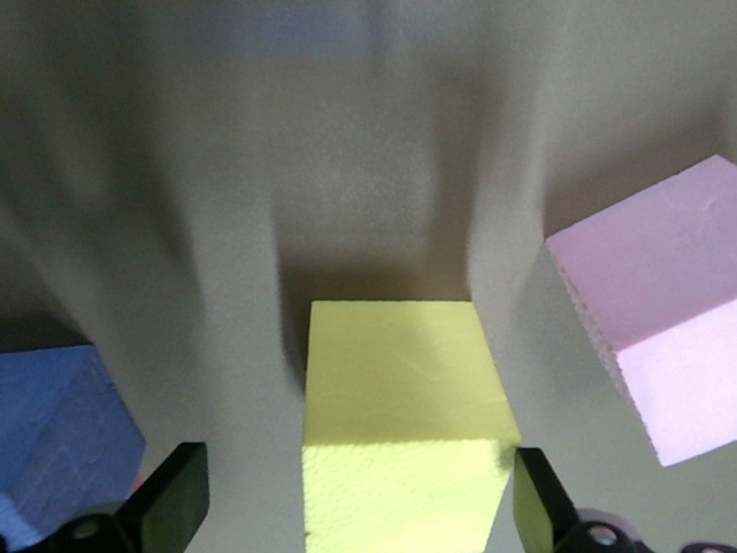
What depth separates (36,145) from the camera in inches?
5.95

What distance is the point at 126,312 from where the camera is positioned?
18.5cm

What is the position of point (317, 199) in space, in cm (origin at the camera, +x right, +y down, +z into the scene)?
(-1.6, -2.4, 16.5)

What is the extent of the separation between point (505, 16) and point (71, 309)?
16.8cm

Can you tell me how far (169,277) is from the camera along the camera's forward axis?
0.584 feet

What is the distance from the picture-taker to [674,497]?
0.892ft

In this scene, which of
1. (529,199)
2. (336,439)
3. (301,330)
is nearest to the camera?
(336,439)

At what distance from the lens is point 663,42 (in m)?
0.14

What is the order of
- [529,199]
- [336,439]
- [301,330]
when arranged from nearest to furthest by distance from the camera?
1. [336,439]
2. [529,199]
3. [301,330]

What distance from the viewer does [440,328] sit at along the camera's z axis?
0.578ft

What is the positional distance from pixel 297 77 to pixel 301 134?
0.64 inches

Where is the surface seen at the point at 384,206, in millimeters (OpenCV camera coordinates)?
(5, -23, 168)

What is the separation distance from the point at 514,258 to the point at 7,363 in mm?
183

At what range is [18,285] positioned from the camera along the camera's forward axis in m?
0.18

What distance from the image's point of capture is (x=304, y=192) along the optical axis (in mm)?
164

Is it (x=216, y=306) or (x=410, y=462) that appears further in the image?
(x=216, y=306)

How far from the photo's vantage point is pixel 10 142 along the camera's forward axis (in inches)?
5.91

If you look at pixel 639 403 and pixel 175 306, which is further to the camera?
pixel 175 306

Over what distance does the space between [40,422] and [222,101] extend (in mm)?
113

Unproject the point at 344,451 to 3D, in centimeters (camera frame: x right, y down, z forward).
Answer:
(-0.6, 4.6, 13.7)

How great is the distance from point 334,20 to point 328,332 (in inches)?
3.70

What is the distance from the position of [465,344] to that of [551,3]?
0.337 feet

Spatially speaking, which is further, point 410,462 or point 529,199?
point 529,199
